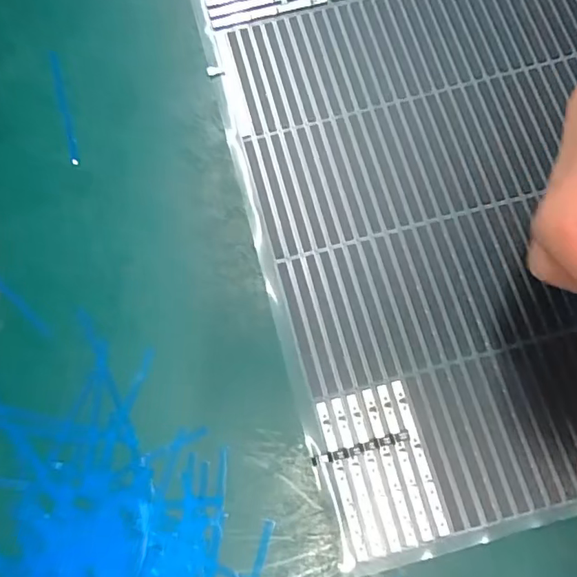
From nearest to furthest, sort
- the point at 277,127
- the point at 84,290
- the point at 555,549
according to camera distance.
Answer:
the point at 555,549
the point at 84,290
the point at 277,127

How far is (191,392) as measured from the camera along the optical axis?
0.663 feet

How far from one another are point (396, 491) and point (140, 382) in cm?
11.3

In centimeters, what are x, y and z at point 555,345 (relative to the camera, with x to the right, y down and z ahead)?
(11.3, 2.4, 20.3)

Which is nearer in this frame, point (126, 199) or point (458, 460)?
point (458, 460)

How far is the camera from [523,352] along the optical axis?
0.203 meters

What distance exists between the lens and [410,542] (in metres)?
0.184

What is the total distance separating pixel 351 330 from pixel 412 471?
0.061 m

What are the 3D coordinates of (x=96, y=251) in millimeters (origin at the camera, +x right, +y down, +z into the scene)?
(-87, -17, 218)

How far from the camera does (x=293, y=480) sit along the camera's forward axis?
192mm

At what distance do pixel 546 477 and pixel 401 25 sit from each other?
0.726ft

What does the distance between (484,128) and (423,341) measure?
11.0 cm

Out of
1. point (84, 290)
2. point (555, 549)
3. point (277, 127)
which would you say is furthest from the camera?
point (277, 127)

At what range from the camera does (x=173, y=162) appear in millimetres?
230

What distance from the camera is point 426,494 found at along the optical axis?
189 millimetres

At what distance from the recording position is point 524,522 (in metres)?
0.185

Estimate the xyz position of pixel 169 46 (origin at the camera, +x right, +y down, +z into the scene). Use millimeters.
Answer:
(-60, -123, 245)

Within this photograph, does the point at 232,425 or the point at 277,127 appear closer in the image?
the point at 232,425

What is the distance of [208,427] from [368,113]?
0.163 metres

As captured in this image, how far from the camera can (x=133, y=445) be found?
196mm

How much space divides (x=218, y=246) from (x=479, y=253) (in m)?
0.117

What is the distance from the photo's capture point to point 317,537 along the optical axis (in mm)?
187
